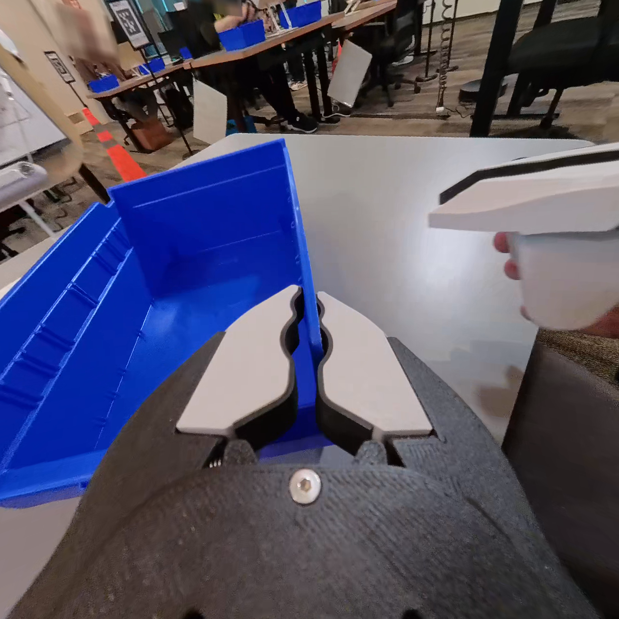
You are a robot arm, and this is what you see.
> What's the depth to the spot at (x=221, y=97)?
a. 2162.4 cm
b. 209.8 cm
c. 993.6 cm
d. 456.5 cm
b. 209.8 cm
> Tell me how far into the scene the spot at (x=433, y=40) sits, measured from the camera.
a. 364.0 cm
b. 783.2 cm
c. 169.2 cm
a. 364.0 cm
> Give me the depth of the spot at (x=459, y=150).
a. 156.0 cm
b. 62.2 cm
c. 39.3 cm
d. 98.5 cm
c. 39.3 cm
> Which is farther from the spot the photo was taken from, the spot at (x=278, y=340) or the spot at (x=520, y=447)?
a. the spot at (x=278, y=340)
b. the spot at (x=520, y=447)
b. the spot at (x=520, y=447)
> Distance of the spot at (x=591, y=62) from camera < 200 cm?
a. Yes
b. No
a. Yes
> Compute the depth of the spot at (x=189, y=334) in camera coordinates.
a. 15.2 cm
b. 25.8 cm
b. 25.8 cm
